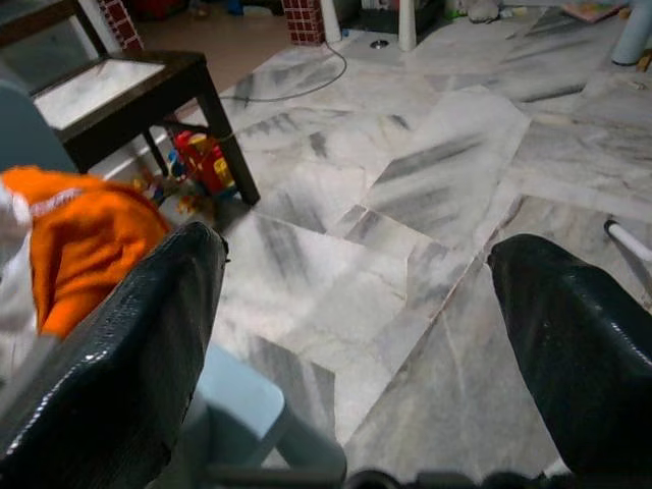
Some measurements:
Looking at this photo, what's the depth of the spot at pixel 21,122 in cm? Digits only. 42.5
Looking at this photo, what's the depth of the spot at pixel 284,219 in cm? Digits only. 109.1
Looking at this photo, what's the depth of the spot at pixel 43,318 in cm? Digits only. 21.8
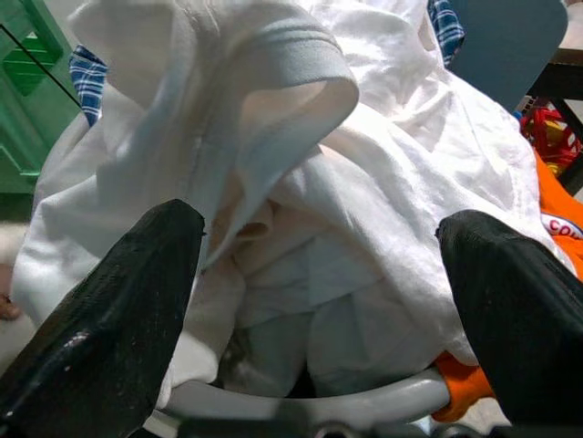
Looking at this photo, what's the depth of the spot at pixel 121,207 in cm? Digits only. 14.8
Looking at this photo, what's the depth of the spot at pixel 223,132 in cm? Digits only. 12.9
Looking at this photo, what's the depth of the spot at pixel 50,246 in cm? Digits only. 16.2
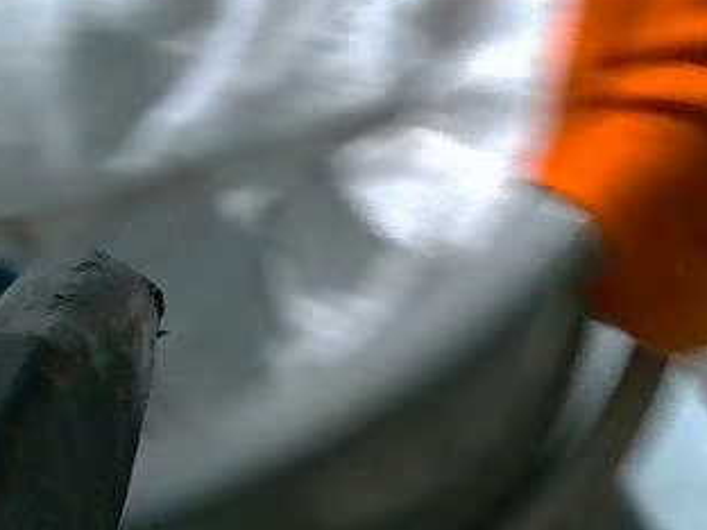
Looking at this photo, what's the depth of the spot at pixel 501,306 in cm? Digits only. 14.7
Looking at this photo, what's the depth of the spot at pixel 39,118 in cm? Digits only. 17.6
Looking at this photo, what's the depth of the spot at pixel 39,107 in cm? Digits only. 17.5
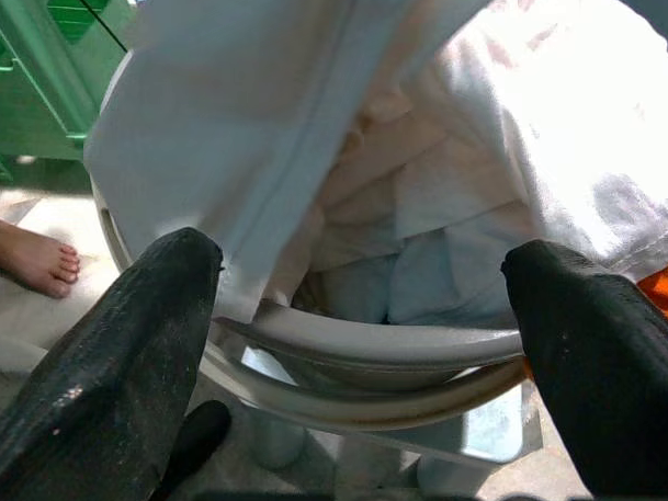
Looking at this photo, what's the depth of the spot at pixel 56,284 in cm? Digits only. 79.3
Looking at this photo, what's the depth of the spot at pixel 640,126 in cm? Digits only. 16.0
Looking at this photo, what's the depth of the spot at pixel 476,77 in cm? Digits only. 14.7
